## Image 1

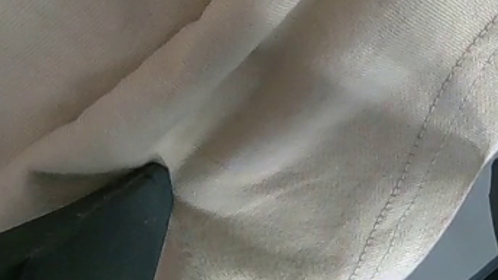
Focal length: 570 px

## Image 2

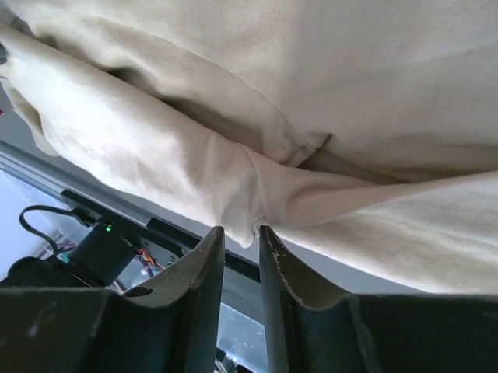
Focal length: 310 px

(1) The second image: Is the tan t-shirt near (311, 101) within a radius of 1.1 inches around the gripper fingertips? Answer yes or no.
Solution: No
